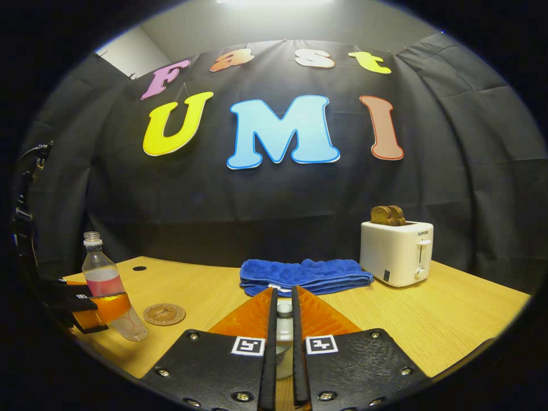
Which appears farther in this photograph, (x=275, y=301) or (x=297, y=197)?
(x=297, y=197)

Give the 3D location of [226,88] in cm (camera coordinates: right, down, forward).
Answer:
(-22.8, -62.2, 67.2)

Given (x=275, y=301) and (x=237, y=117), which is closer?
(x=275, y=301)

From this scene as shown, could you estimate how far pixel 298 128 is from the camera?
2.026 ft

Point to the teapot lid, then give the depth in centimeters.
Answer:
(285, 337), 7.7 centimeters

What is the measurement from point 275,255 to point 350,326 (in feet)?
1.82

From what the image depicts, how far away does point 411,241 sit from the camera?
0.31 m

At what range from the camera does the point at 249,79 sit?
0.67 m

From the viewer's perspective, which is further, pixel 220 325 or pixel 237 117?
pixel 237 117

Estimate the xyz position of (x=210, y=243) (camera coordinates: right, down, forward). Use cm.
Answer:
(-23.7, 15.7, 63.3)

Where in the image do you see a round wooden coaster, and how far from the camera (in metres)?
[164,314], 0.255 metres

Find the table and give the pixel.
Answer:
(430, 319)

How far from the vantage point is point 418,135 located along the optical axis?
0.56m

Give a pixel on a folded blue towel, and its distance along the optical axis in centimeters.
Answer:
(303, 274), 46.2 centimeters

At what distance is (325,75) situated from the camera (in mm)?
638

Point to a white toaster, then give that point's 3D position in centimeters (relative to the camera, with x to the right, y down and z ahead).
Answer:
[397,252], at (28.0, 11.9, 33.5)

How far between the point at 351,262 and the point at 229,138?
0.66 m

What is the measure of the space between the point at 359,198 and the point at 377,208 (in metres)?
0.13

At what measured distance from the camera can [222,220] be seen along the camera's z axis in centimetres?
63.0

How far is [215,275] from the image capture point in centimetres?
52.7

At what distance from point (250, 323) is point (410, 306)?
0.35 m

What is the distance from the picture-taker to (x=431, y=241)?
0.31m
